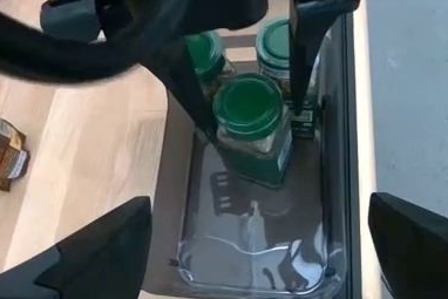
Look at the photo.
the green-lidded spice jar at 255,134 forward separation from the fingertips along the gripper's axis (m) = 0.128
